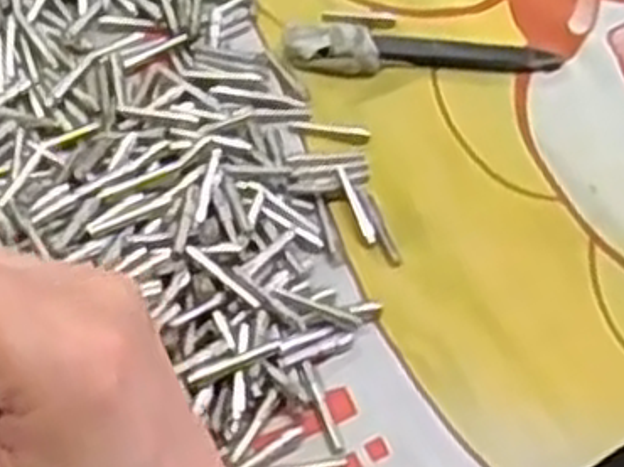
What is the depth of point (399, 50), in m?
0.444
